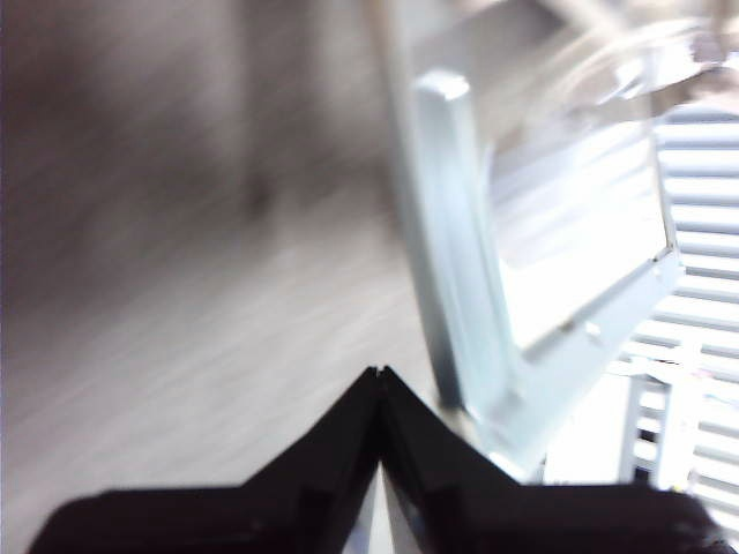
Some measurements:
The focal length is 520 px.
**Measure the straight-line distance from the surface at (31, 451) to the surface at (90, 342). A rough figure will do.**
3 cm

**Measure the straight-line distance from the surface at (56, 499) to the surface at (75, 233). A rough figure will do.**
7 cm

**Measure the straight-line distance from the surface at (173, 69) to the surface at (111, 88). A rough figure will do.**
2 cm

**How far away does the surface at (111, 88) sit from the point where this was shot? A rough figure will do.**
12 cm

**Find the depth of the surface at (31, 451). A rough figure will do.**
12 cm

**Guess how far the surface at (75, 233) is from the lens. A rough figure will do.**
12 cm

